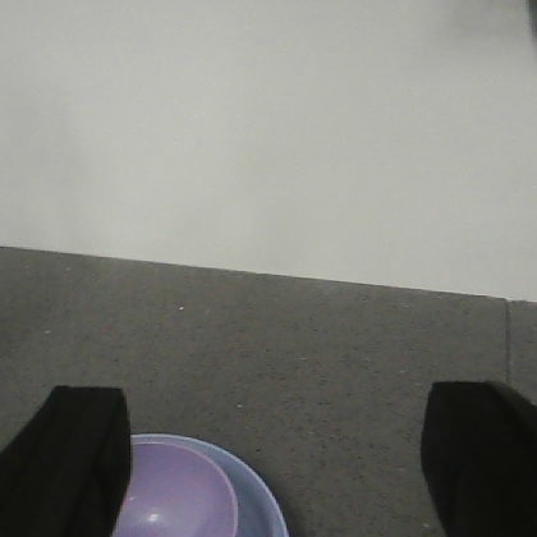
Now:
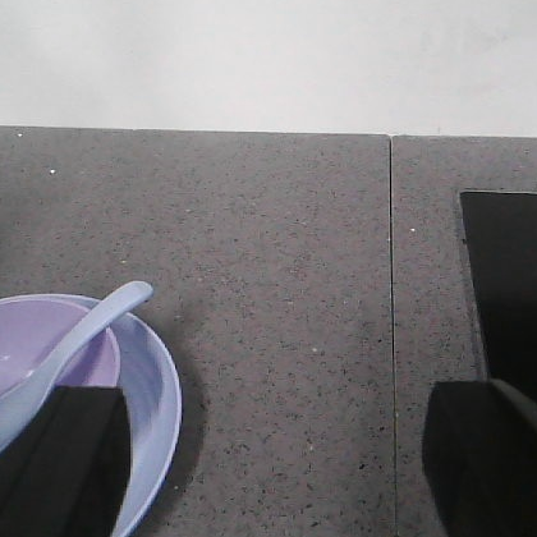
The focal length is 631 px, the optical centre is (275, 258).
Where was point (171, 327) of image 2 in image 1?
[282, 482]
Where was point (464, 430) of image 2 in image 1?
on the gripper
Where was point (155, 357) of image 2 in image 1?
[266, 514]
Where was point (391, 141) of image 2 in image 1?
[509, 305]
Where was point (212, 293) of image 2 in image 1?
[323, 449]
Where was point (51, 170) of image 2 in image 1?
[180, 307]
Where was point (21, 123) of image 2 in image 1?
[157, 260]
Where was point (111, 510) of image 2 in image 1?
on the gripper
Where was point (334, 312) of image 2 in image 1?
hidden
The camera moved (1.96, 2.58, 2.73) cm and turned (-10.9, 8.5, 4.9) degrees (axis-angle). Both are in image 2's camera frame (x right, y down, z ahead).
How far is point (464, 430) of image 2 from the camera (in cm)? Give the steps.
Same point in image 1: it moves with the camera, so can't triangulate
Depth: about 9.6 cm
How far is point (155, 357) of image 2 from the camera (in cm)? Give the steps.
Same point in image 1: (266, 514)
Lens distortion: small
Without the rotation = (266, 514) rotated by (10.9, -8.5, -4.9) degrees = (191, 388)
Parallax in x = 191 - 155 = 36 px
Pixels from centre = 191 - 275 = -84 px
Depth = (focal length * move right - pixels from centre * move ahead) / parallax = (631 * 1.96 - (-84) * 2.73) / 36 = (1236.76 - (-229.32)) / 36 = 1466.08 / 36 = 40.7 cm
